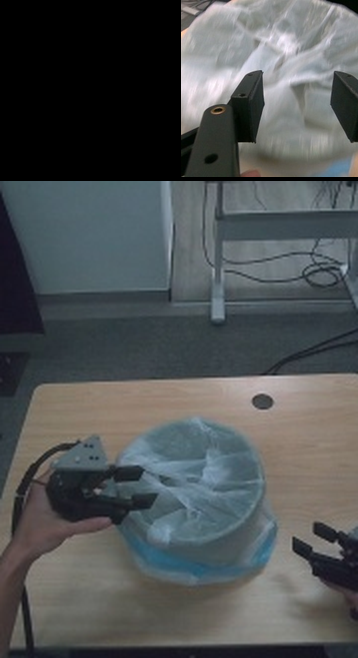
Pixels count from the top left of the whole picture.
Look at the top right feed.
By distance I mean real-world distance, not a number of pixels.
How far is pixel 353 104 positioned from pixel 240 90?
5.9 cm

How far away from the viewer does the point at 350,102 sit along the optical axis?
0.266 feet

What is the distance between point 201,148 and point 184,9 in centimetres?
207.2

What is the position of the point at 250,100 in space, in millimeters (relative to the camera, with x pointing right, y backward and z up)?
(-9, -79, -6)

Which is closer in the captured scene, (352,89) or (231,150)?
(231,150)

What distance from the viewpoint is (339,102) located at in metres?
0.094

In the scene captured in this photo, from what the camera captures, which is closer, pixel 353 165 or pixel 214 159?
pixel 214 159

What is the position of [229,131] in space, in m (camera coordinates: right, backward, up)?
(-0.015, -0.063, -0.016)

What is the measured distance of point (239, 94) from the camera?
3.21 inches

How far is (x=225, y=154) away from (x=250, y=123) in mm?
29

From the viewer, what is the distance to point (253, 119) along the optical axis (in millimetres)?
84

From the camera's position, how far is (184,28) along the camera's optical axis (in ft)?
5.312

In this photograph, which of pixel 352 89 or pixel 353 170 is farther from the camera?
pixel 353 170

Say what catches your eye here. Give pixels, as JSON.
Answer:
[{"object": "crumpled bag", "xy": [294, 48]}]

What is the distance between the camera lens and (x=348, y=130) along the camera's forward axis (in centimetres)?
8.3

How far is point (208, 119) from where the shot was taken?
0.232ft

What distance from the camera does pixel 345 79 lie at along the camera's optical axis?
9.2 centimetres

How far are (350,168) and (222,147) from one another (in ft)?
0.930
